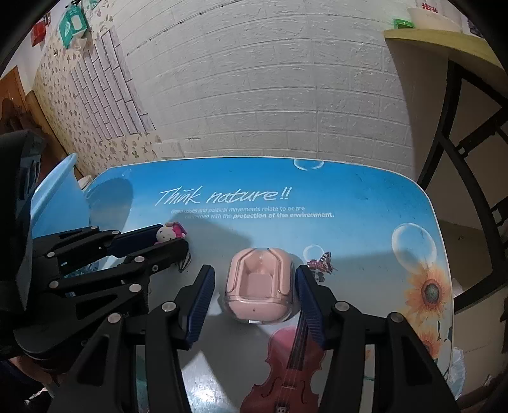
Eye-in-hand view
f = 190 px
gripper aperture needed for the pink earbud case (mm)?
Maybe 38 mm.
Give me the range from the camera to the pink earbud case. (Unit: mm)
Somewhere near 102 mm.
